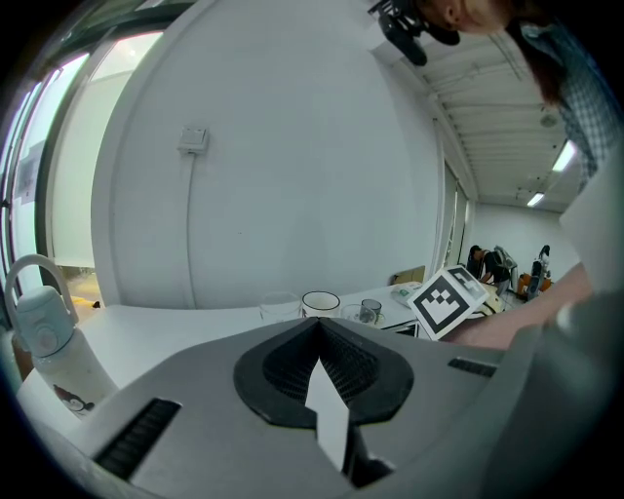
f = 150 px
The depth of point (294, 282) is 56 centimeters.
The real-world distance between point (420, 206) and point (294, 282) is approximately 112 centimeters.
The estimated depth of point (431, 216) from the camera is 115 centimeters.
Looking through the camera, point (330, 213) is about 59 centimeters away.
